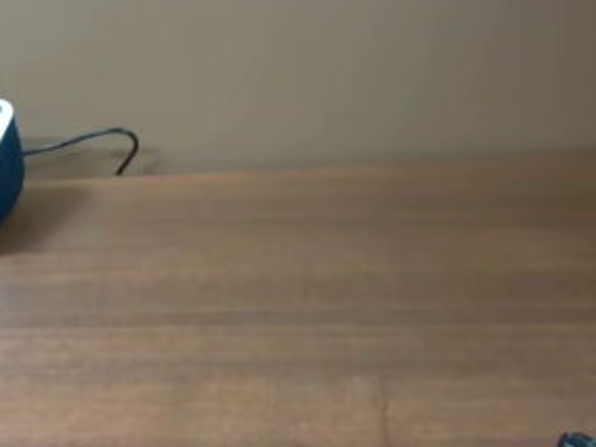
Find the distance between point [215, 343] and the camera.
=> 404 mm.
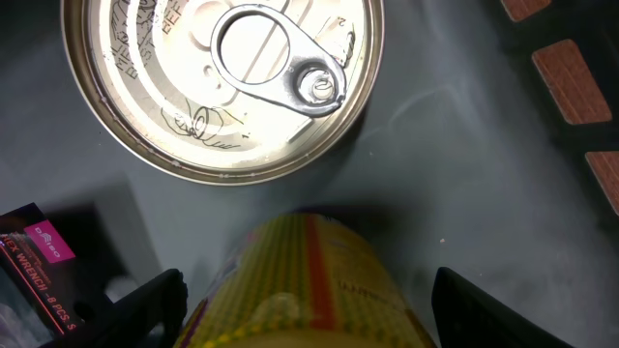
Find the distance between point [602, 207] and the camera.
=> 101 mm.
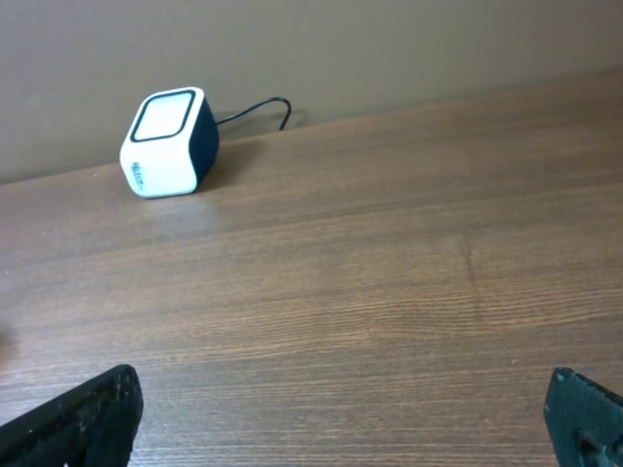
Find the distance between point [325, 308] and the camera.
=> 307 mm.
